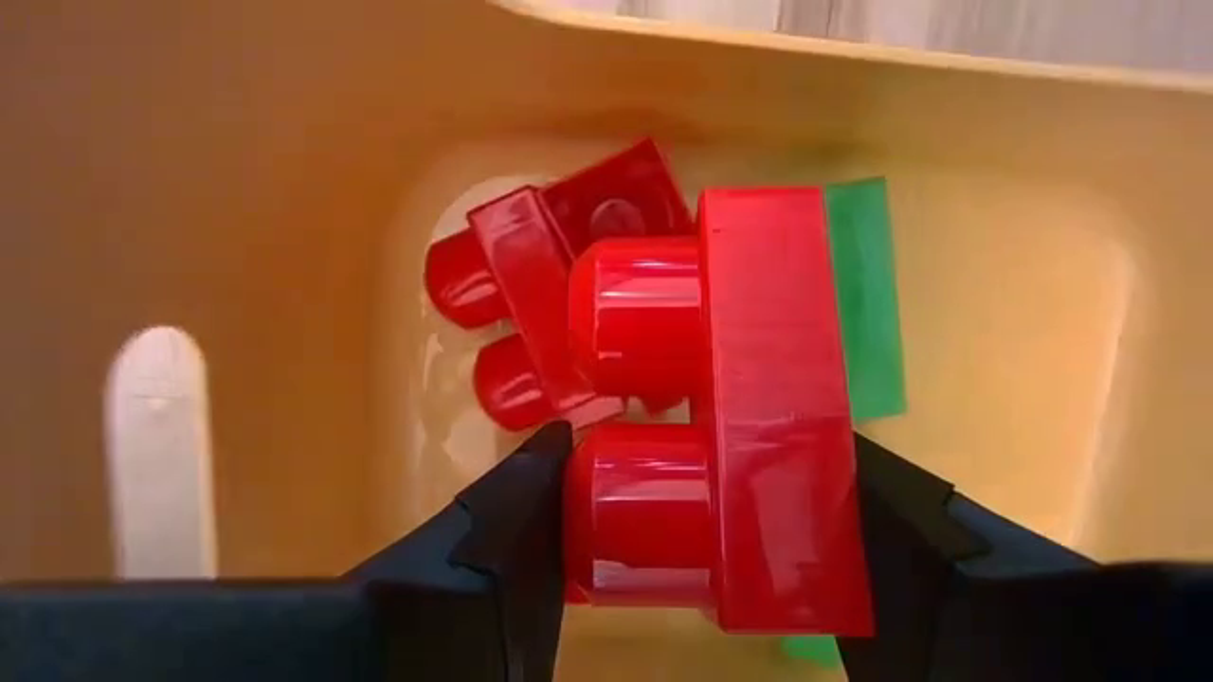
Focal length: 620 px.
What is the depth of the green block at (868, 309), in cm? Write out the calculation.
Actual size ≈ 6.7 cm
Edges: (854, 183), (880, 416)
Apparent size = √((880 - 854)² + (416 - 183)²) = 234 px
Depth = focal length × actual size / apparent size = 620 × 6.7 / 234 = 17.8 cm
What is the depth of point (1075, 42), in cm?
18.7
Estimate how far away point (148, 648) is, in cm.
3.6
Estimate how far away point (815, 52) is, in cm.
11.0
